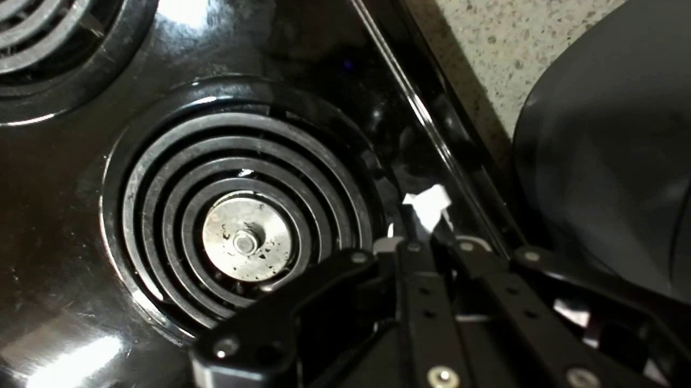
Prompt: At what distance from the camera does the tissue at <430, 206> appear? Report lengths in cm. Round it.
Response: 16 cm

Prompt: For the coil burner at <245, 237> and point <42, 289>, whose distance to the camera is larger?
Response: Point <42, 289>

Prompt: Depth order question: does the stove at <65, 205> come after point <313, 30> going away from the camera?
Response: Yes

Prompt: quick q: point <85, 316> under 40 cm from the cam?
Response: Yes

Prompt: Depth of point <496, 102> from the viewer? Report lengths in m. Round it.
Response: 0.26 m

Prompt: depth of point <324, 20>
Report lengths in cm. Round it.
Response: 21 cm

